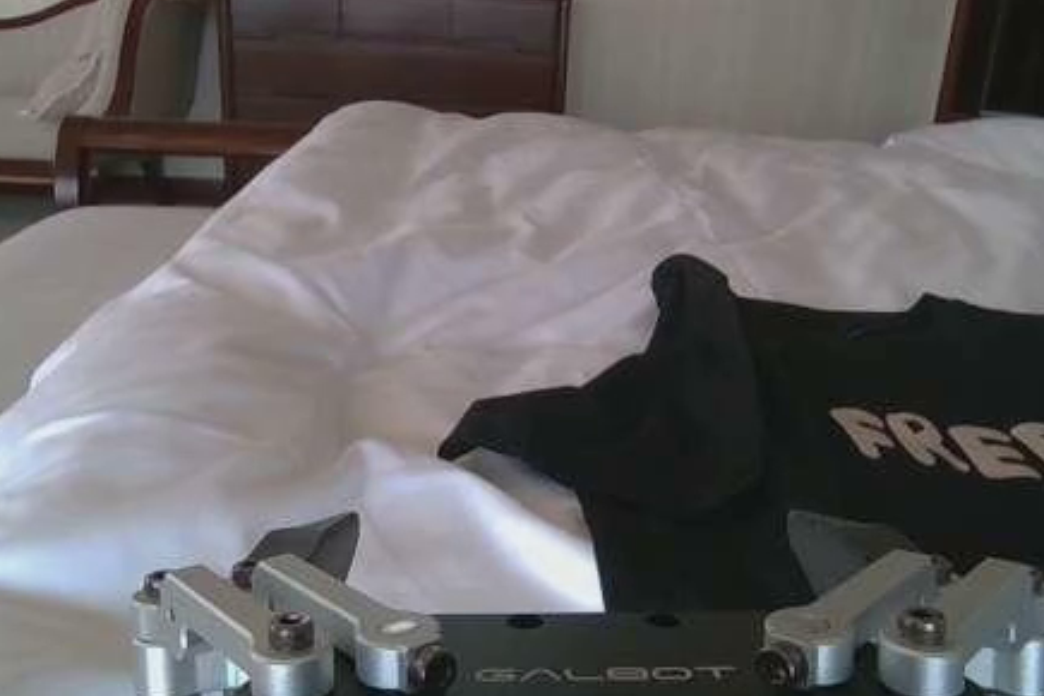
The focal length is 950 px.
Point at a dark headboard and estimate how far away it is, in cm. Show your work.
Pixel: (315, 39)
Endpoints: (222, 47), (566, 54)
Span in the image = √((566 − 222)² + (54 − 47)²) = 344 px
Real span ≈ 112.6 cm
Distance = focal length × real span ÷ span in the image = 950 × 112.6 ÷ 344 = 311.0 cm
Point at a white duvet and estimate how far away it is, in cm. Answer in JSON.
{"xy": [421, 265], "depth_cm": 76.2}
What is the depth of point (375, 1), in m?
3.062
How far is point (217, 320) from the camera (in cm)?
52.5
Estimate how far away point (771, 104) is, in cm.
374.9
